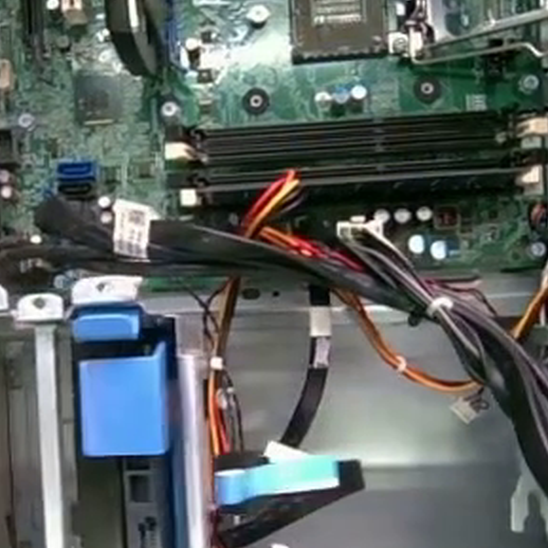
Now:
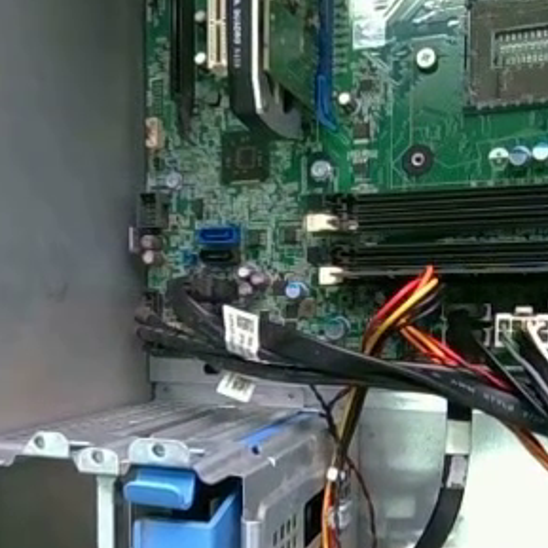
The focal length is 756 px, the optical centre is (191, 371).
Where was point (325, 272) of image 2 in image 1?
[186, 193]
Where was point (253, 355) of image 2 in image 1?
[141, 252]
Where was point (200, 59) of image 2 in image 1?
[52, 5]
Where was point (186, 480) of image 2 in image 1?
[131, 315]
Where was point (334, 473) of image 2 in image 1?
[217, 361]
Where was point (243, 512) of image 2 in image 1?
[178, 350]
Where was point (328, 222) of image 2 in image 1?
[185, 151]
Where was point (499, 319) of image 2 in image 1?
[340, 227]
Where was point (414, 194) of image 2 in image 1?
[256, 129]
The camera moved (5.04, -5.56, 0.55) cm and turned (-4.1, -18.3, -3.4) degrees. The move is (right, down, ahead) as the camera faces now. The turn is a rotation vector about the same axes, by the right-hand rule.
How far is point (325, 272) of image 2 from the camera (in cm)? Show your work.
Match in image 1: (186, 193)
Lens distortion: small
With the camera's turn undone = (186, 193) rotated by (4.1, 18.3, 3.4) degrees = (451, 131)
Disparity in y = 131 - 272 = -141 px
Pixels from centre = 131 - 371 = -240 px
Depth = (focal length * move down - pixels from centre * move ahead) / disparity = (756 * (-5.56) - (-240) * 0.55) / (-141) = (-4203.36 - (-132)) / (-141) = -4071.36 / (-141) = 28.9 cm
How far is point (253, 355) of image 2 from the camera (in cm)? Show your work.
Match in image 1: (141, 252)
Lens distortion: small
With the camera's turn undone = (141, 252) rotated by (4.1, 18.3, 3.4) degrees = (397, 195)
Disparity in y = 195 - 355 = -160 px
Pixels from centre = 195 - 371 = -176 px
Depth = (focal length * move down - pixels from centre * move ahead) / disparity = (756 * (-5.56) - (-176) * 0.55) / (-160) = (-4203.36 - (-96.8)) / (-160) = -4106.56 / (-160) = 25.7 cm
